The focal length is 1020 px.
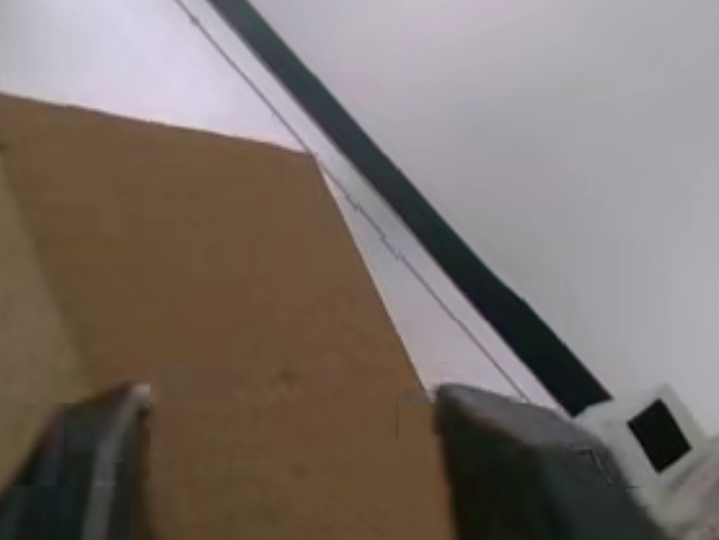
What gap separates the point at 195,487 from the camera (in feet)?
0.361

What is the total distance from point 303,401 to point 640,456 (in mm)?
686

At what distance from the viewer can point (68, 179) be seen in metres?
0.122

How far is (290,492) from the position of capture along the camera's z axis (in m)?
0.121

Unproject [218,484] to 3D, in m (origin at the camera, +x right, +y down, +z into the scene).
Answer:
(-0.016, 0.024, 0.113)

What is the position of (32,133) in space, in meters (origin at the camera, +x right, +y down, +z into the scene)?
(-0.040, -0.017, 0.121)

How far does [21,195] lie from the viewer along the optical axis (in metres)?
0.114

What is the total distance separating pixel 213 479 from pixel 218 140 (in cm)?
6.8

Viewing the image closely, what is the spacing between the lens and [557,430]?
0.088m

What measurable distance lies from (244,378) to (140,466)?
4.6cm

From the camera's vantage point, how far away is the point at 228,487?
114 millimetres

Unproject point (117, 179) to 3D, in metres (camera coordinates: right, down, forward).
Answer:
(-0.033, -0.012, 0.138)

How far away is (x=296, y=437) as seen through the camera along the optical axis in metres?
0.131

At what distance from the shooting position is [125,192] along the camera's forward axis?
5.43 inches

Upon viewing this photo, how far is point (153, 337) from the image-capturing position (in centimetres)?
12.4
